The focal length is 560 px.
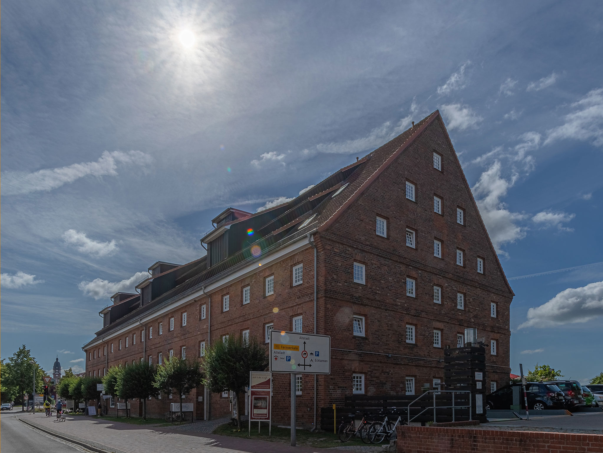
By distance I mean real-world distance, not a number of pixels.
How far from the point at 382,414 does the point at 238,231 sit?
19036 mm

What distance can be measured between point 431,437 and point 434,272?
59.2 ft

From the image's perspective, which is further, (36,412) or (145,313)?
(36,412)

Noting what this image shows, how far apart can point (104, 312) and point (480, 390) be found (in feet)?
189

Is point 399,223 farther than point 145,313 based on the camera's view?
No

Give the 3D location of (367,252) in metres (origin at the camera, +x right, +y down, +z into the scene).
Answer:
(3.09, 1.21, 26.28)

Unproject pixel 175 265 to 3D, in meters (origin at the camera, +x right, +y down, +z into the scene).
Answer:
(-12.16, 3.74, 54.03)

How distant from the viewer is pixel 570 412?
25.7 metres

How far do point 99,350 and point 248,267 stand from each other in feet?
144

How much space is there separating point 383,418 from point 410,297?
9.90 metres

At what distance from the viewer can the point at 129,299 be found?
64256 mm

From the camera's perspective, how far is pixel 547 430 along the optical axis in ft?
43.6

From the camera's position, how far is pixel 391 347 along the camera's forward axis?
2644 cm

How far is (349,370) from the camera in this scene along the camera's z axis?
78.4 feet

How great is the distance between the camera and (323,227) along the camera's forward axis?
24.0 m

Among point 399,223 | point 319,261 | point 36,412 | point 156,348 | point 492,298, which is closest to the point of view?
point 319,261

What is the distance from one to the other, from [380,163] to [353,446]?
16009 millimetres

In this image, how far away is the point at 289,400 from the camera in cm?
2486

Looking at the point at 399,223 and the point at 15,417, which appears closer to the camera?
the point at 399,223

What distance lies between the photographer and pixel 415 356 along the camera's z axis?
2764 cm

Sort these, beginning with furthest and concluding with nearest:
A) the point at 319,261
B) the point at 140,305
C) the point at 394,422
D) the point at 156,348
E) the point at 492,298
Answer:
the point at 140,305
the point at 156,348
the point at 492,298
the point at 319,261
the point at 394,422

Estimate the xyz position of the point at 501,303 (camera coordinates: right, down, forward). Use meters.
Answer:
(12.78, 4.91, 35.87)

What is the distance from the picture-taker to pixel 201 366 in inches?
1316
